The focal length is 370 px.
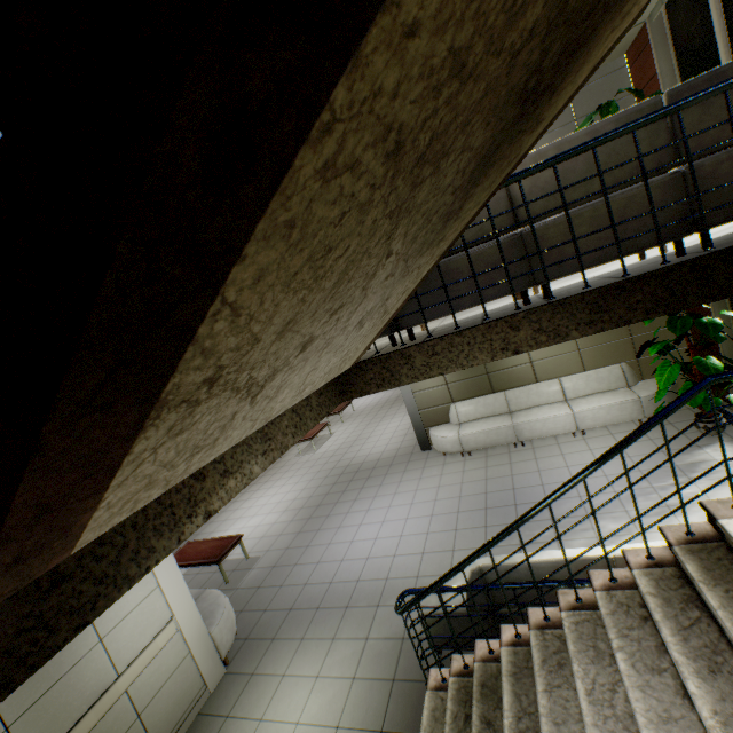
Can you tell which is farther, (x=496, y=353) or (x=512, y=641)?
(x=512, y=641)

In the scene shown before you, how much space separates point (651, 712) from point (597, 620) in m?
0.81

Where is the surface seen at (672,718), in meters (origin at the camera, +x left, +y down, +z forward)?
(-1.68, 1.94, 2.02)

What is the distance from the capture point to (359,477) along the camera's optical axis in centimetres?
963

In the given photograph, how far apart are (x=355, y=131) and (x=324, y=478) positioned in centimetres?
1042

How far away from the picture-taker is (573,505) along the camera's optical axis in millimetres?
5773

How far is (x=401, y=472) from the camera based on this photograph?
903 cm

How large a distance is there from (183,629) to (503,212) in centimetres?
589

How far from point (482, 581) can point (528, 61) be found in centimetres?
413

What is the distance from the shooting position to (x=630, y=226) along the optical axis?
2.67 meters

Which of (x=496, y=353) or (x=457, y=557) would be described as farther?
(x=457, y=557)

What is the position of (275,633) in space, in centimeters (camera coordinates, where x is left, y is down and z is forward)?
(132, 388, 532)

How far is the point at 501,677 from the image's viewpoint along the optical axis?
3.04 metres

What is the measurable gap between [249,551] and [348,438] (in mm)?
5853

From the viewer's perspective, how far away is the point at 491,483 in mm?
7160

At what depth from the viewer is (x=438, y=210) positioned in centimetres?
159

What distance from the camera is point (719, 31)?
4676mm

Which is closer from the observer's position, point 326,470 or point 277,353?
point 277,353

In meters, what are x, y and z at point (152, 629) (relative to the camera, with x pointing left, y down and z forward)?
(2.52, 3.10, 4.32)

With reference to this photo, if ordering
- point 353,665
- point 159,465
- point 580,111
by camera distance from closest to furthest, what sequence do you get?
1. point 159,465
2. point 353,665
3. point 580,111

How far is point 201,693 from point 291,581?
1.96 m

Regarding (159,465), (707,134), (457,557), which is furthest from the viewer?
(457,557)

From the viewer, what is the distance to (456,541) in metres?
5.91
